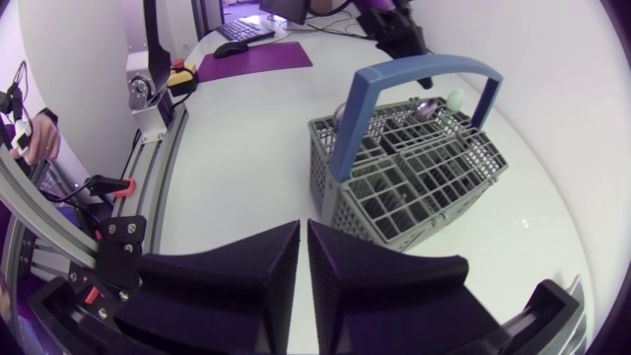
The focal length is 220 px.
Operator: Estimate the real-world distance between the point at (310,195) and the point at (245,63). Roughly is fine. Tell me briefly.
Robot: Just about 0.51 meters.
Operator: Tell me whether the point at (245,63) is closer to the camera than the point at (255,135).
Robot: no
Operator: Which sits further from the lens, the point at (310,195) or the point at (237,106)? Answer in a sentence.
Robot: The more distant is the point at (237,106).
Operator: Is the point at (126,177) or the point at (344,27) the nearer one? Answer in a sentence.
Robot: The nearer one is the point at (126,177).
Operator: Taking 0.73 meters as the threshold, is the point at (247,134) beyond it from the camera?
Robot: no
